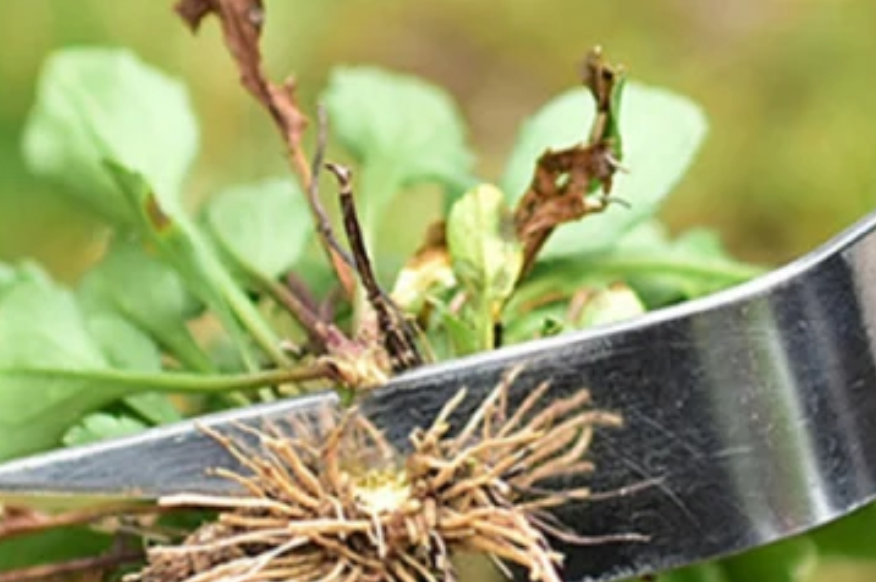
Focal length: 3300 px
Input: Please report the distance between the lens and the brown fibrous root at (368, 536).
Output: 30.6cm
Input: Estimate depth: the rounded green leaf at (111, 130).
Output: 35.0cm
Input: i need the depth for the spot at pixel (348, 561)
Output: 30.5cm
Input: The spot at pixel (157, 253) — depth?
Output: 34.0cm
Input: Let me know the depth of the spot at pixel (473, 326).
Output: 32.1cm
Input: does the spot at pixel (378, 321) sit further than 20cm away from the lens
Output: yes
Input: How far apart, point to point, are the rounded green leaf at (111, 130) and the brown fibrous root at (368, 536)?
Output: 6.7cm
